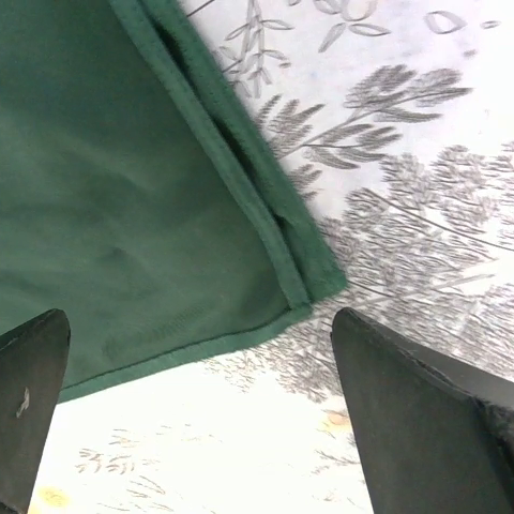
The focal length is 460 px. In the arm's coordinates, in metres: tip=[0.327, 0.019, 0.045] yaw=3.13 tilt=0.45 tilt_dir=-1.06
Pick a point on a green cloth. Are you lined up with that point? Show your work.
Green cloth: at (10, 165)
Spot straight below the gripper: (223, 264)
Offset right in the picture ≈ -0.087 m
Offset up in the picture ≈ 0.035 m
Picture right, in the arm's axes = (cos(yaw), sin(yaw)) = (cos(3.13), sin(3.13)) = (-1.000, 0.012)
Picture up, in the arm's axes = (-sin(yaw), cos(yaw)) = (-0.012, -1.000)
Move = offset right · picture right + offset up · picture up = -0.087 · (-1.000, 0.012) + 0.035 · (-0.012, -1.000) = (0.087, -0.036) m
Goal = tip + move = (0.327, 0.019) + (0.087, -0.036) = (0.414, -0.017) m
Length of the move = √(0.087² + (-0.036)²) = 0.094 m
Lined up (within 0.02 m)? 0.094 ≥ 0.02, so no
